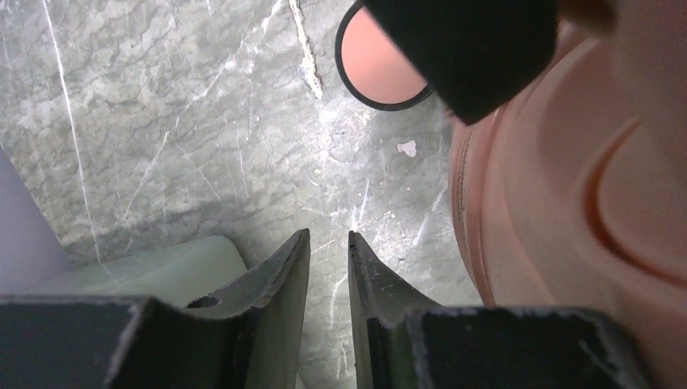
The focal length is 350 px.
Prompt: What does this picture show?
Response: A close view of a black two-fingered gripper over a scuffed grey, marble-like surface, with a large pinkish-brown object on the right and a pale green rounded object at the lower left.

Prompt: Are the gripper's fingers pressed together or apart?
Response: The fingers are slightly apart, with a gap between their tips.

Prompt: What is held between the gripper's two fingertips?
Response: Nothing

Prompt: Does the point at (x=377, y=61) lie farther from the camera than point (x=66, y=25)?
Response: no

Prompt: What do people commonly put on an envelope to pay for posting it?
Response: A postage stamp

